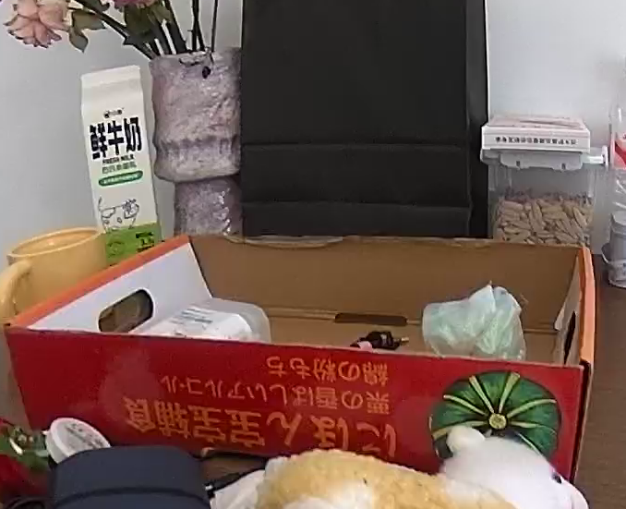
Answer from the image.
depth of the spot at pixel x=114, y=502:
0.242 meters
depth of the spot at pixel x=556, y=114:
0.720 meters
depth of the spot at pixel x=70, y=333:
0.363 meters
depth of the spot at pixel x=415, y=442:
0.307 meters
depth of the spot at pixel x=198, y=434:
0.352 meters
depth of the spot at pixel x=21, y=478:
0.311 meters
